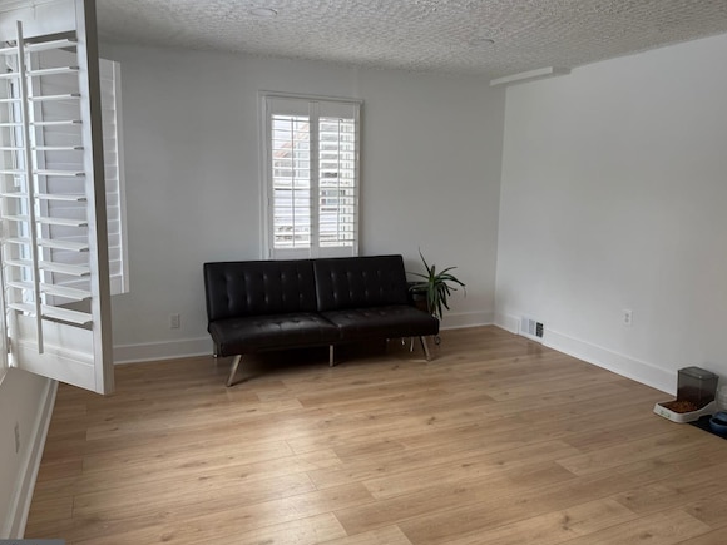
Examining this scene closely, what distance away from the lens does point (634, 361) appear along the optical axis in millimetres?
4261

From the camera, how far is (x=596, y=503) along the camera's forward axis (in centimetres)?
264

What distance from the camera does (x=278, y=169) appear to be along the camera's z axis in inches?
186

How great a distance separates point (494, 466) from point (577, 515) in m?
0.51

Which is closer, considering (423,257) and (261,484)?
(261,484)

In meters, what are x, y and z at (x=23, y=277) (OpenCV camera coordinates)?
(-1.22, 0.02, 2.04)

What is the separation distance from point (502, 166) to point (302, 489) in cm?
398

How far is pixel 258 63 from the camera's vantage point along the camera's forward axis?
4.58 meters

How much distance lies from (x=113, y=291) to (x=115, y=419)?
2.61 ft

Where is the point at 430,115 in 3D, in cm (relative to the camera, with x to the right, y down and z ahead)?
(63, -146, 525)

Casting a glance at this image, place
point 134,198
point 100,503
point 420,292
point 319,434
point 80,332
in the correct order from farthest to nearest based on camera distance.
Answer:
point 420,292 > point 134,198 > point 319,434 > point 100,503 > point 80,332

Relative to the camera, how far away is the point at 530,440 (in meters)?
3.26

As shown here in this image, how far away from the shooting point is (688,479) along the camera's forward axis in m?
2.86

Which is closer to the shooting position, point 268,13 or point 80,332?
point 80,332

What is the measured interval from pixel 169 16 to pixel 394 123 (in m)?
2.21

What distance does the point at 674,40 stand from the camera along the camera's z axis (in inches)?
147

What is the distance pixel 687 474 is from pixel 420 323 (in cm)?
213

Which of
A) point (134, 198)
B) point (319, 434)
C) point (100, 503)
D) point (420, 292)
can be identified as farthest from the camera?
point (420, 292)

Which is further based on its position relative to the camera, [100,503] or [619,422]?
[619,422]

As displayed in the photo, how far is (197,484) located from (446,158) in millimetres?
3738

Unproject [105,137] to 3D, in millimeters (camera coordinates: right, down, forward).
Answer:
(-1514, -796, 3331)

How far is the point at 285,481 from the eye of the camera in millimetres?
2790

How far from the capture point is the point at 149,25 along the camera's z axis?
3.70 meters
